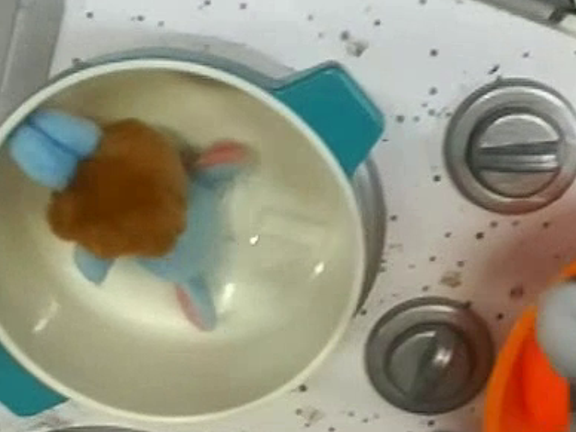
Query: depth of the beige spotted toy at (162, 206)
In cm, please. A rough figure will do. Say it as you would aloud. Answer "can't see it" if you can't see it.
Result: can't see it
Query: What distance is pixel (563, 217) from the camera at? In cm, please. A rough figure will do. Say it as you would aloud.
Result: forty-three centimetres
Query: What is the depth value of the cream pot at (284, 294)? In cm, please. A rough figure will do. Say it as you would aloud. Answer "can't see it" if you can't see it.
Result: forty-one centimetres
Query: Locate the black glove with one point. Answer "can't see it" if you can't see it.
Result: can't see it
Query: How far from the camera would you say pixel (123, 140) is? In cm, please. A rough figure will do. Say it as you would aloud.
Result: thirty-seven centimetres
